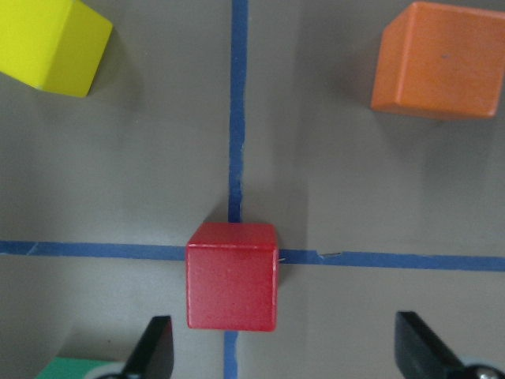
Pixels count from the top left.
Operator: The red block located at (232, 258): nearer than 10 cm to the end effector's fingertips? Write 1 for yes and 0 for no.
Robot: 1
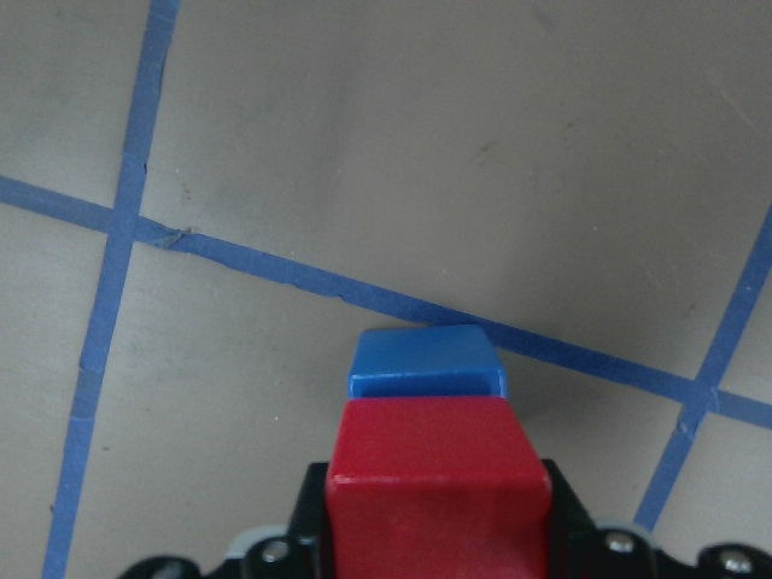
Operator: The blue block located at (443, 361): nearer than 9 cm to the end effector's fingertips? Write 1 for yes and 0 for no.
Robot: 1
